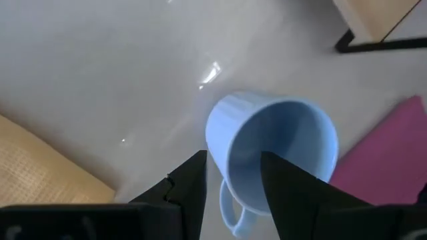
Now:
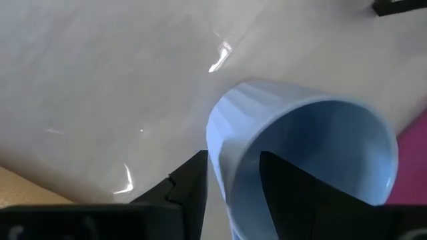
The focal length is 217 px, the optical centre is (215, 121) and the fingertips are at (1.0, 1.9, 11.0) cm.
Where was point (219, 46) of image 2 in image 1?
[210, 66]
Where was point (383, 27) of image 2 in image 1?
[346, 63]
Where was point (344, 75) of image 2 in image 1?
[313, 95]
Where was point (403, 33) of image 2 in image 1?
[360, 68]
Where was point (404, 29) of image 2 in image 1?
[360, 66]
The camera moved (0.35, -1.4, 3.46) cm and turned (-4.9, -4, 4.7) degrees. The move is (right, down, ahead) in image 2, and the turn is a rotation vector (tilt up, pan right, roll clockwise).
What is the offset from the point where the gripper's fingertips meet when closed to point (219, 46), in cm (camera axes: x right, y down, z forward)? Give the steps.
Match in image 1: (210, 66)
Lens distortion: small
Without the rotation = (210, 66) rotated by (4.9, 4, -4.7) degrees = (220, 46)
Parallax in x = 220 − 219 = 1 px, too small to triangulate
Estimated depth ≈ 18.7 cm
Right of the camera = (x − centre x) × depth / focal length = (219 − 215) × 18.7 / 217 = 0.3 cm
Down from the camera = (y − centre y) × depth / focal length = (46 − 121) × 18.7 / 217 = -6.5 cm
Offset = (right, down, depth) − fingertips = (0.3, -6.5, 18.7) − (1.0, 1.9, 11.0) = (-0.7, -8.4, 7.7) cm
Between the fingers? no
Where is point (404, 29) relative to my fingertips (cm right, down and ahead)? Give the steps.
Match in image 1: (360, 66)
Lens distortion: small
Without the rotation = (360, 66) rotated by (4.9, 4, -4.7) degrees = (381, 29)
Parallax in x = 381 − 404 = -23 px
Pixels from centre = 381 − 215 = 166 px
Depth = (focal length × move right − pixels from centre × move ahead) / parallax = (217 × 0.35 − 166 × 3.46) / (-23) = (75.95 − 574.36) / (-23) = -498.41 / (-23) = 21.7 cm
Right of the camera ≈ 19.2 cm
Down from the camera ≈ -9.4 cm
Offset = (right, down, depth) − fingertips = (19.2, -9.4, 21.7) − (1.0, 1.9, 11.0) = (18.2, -11.3, 10.7) cm
Between the fingers? no
